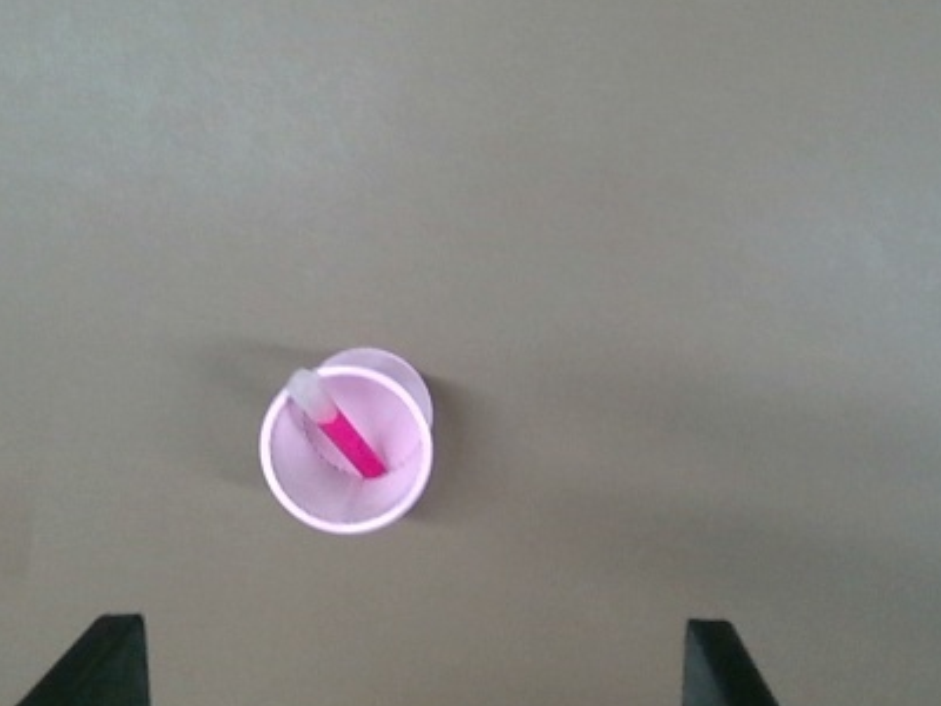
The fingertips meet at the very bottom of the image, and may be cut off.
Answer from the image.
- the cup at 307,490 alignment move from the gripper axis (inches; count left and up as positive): [3, -2]
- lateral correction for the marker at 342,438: left
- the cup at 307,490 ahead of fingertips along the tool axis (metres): 0.34
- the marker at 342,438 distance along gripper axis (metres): 0.34
